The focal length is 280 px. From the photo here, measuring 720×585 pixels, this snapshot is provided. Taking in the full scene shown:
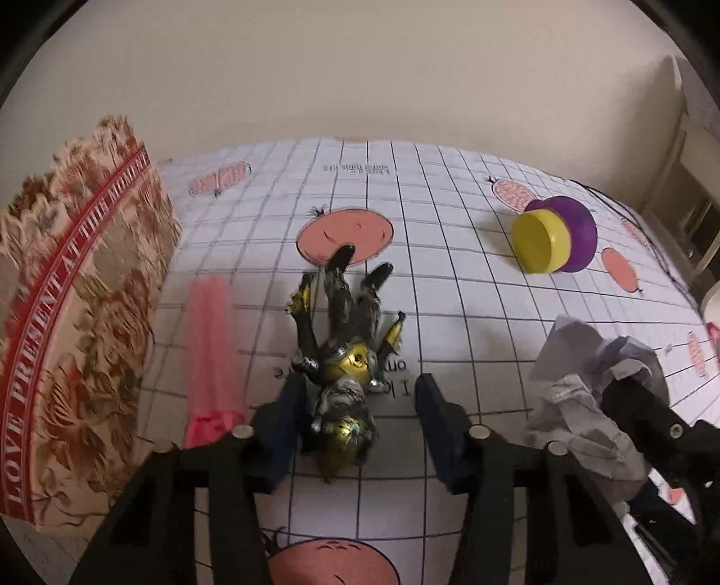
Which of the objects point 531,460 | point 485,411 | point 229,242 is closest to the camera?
point 531,460

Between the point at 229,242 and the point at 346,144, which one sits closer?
the point at 229,242

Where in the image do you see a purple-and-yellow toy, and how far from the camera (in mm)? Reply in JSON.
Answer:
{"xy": [555, 240], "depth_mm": 146}

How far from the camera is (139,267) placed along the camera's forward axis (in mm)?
131

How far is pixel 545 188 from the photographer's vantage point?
27.1 cm

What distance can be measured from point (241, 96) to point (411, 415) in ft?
1.453

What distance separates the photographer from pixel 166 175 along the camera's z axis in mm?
271

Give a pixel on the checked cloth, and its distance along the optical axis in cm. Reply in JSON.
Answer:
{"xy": [450, 279], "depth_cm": 17.1}

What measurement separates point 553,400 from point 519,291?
10.0 cm

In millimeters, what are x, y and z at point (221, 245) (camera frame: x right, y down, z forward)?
(-103, -48, 185)

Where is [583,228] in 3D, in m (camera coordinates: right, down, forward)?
(0.161, -0.058, 0.142)

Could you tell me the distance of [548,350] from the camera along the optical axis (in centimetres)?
10.2

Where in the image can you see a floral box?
(76, 324)

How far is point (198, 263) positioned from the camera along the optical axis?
0.574 feet

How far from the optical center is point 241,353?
137 millimetres

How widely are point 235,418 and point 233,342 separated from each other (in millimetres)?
52

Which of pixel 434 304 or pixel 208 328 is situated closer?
pixel 208 328

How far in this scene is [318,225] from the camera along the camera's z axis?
19.7 centimetres

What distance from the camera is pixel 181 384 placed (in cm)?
12.4

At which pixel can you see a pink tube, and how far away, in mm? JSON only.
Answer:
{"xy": [209, 351], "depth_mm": 112}

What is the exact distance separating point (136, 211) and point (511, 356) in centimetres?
24.6
